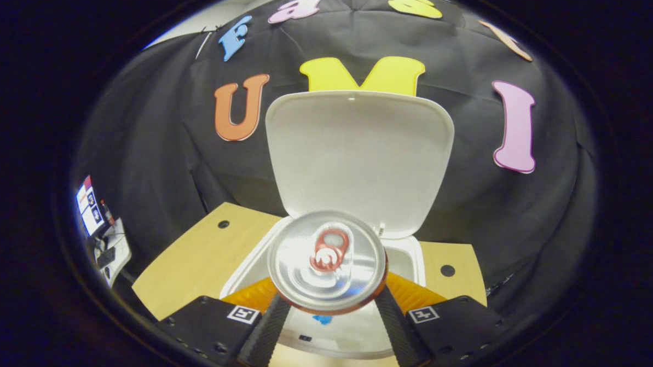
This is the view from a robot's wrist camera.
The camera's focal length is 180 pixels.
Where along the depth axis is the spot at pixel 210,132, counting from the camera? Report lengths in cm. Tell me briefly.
Looks like 65.1 cm.

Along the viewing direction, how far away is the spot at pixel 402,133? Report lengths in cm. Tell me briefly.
Approximately 14.7 cm.

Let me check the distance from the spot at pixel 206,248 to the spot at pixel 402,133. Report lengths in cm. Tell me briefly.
Around 69.5 cm, point to point.

